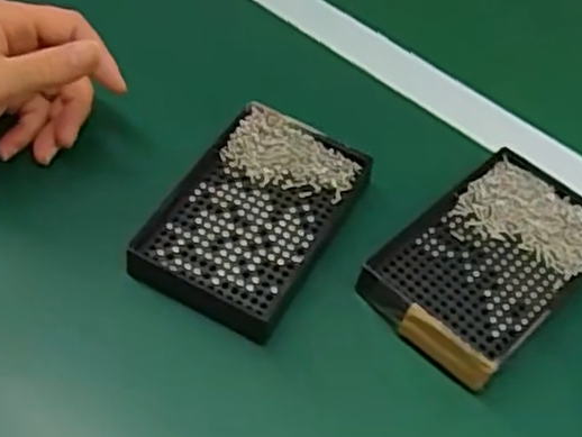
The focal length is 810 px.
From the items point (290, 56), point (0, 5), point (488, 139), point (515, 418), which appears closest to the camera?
point (515, 418)

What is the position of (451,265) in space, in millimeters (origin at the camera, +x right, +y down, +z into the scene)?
(90, 27, 460)

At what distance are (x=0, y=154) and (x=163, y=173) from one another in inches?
3.96

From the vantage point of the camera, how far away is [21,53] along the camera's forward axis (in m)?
0.451

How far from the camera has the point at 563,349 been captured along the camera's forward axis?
432 mm

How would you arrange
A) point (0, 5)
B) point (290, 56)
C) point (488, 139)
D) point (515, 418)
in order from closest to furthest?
point (515, 418)
point (0, 5)
point (488, 139)
point (290, 56)

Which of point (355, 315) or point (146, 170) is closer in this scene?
point (355, 315)

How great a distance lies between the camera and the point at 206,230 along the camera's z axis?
1.506 ft

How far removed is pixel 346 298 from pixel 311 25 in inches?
10.02

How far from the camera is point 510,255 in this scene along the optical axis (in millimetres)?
466

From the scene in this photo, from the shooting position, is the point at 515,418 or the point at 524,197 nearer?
the point at 515,418

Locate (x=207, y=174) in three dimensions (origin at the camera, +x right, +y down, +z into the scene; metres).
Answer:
(-0.051, -0.026, 0.484)

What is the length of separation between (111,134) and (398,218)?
0.629 ft

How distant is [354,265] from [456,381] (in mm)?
81

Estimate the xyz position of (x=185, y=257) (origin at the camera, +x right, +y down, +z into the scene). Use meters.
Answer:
(-0.059, 0.022, 0.446)

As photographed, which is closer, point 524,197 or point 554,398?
point 554,398

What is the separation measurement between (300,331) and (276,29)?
0.292 m

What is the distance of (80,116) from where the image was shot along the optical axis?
1.614 feet

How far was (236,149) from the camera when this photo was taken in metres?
0.495

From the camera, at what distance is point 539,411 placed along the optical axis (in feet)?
1.355

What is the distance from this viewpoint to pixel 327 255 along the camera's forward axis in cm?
44.9

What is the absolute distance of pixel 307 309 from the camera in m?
0.436

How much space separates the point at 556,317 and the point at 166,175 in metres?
0.241
